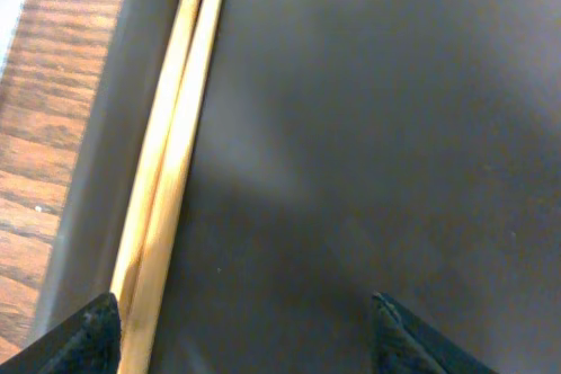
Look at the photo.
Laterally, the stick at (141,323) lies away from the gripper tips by 1.2in to the left.
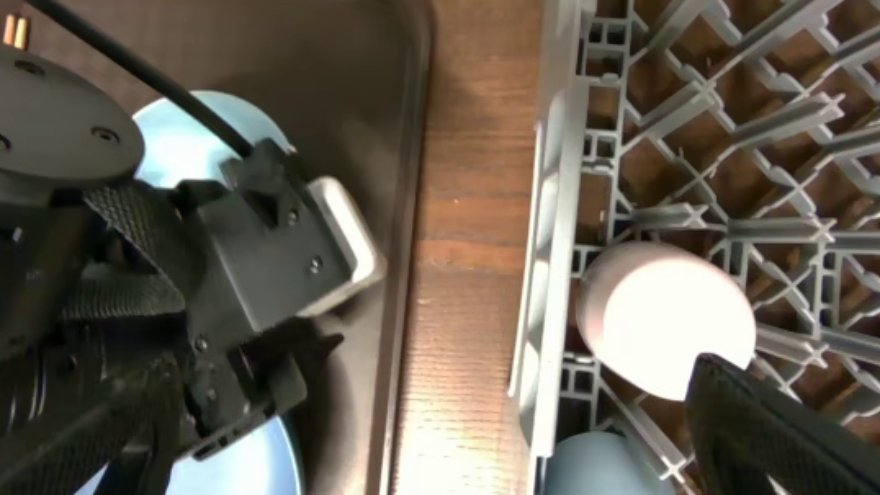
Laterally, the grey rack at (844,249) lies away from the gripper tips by 8.2in to the right.
